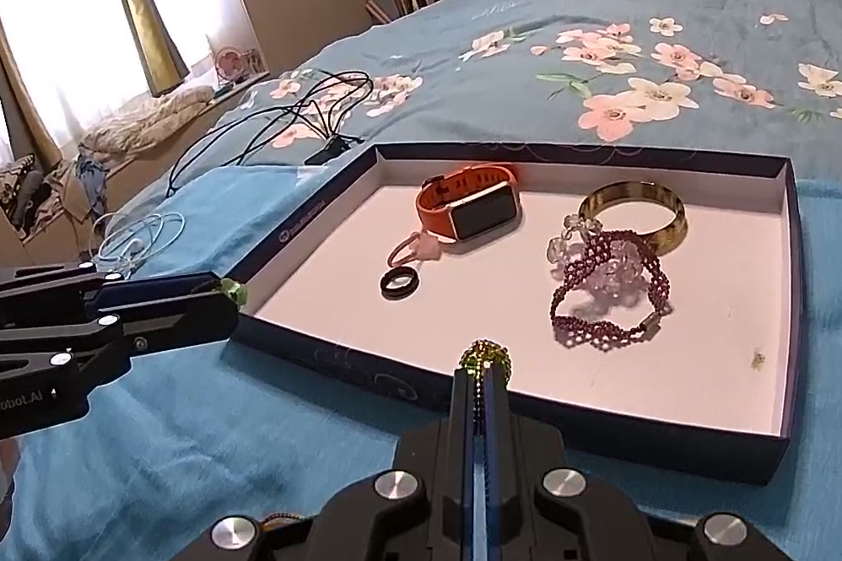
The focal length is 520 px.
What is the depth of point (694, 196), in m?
0.290
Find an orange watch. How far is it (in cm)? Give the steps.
Pixel: (462, 203)
Endpoints: (420, 218), (516, 186)
Span in pixels = sqrt((516 - 420)^2 + (218 - 186)^2) = 101 px
Real span ≈ 6.1 cm
Depth = focal length * real span / span in pixels = 520 * 6.1 / 101 = 31.4 cm
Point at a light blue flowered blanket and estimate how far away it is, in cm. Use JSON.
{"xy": [739, 36], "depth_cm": 78.0}
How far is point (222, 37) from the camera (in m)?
2.371
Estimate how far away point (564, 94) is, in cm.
57.6
